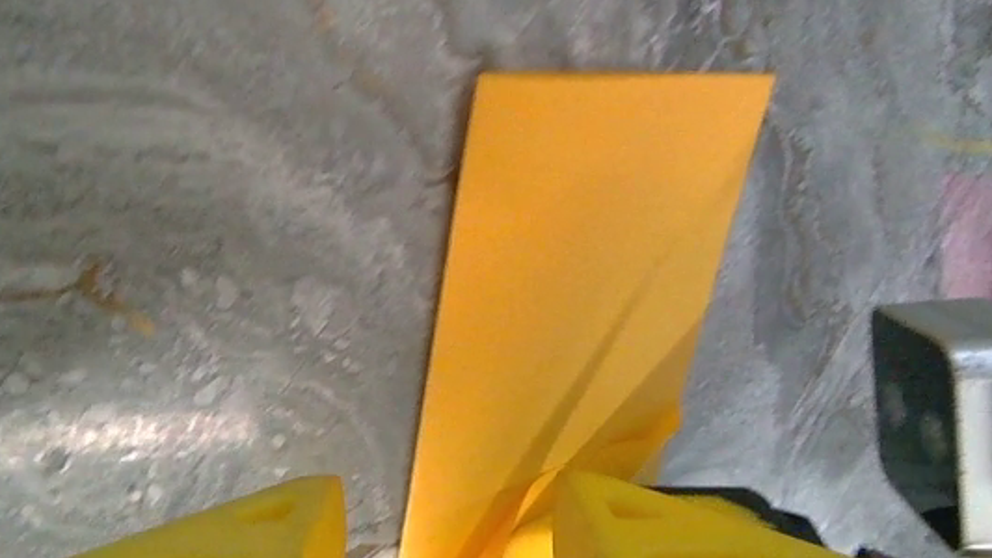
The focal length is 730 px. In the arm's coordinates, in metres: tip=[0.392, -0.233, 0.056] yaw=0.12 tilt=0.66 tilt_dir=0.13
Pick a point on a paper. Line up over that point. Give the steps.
Paper: pixel (583, 278)
Where the gripper would land: (299, 371)
Error right in the image ≈ 0.067 m
Error up in the image ≈ -0.003 m
Image right, in the arm's axes = (cos(yaw), sin(yaw)) = (cos(0.12), sin(0.12)) = (0.993, 0.120)
Image up, in the arm's axes = (-sin(yaw), cos(yaw)) = (-0.120, 0.993)
Move = error right × image right + error up × image up = 0.067 × (0.993, 0.120) + (-0.003) × (-0.120, 0.993) = (0.067, 0.005) m
New position = tip + move = (0.392, -0.233) + (0.067, 0.005) = (0.459, -0.228) m
Length of the move = √(0.067² + 0.005²) = 0.067 m
Already lined up (within 0.02 m)? 0.067 ≥ 0.02, so no
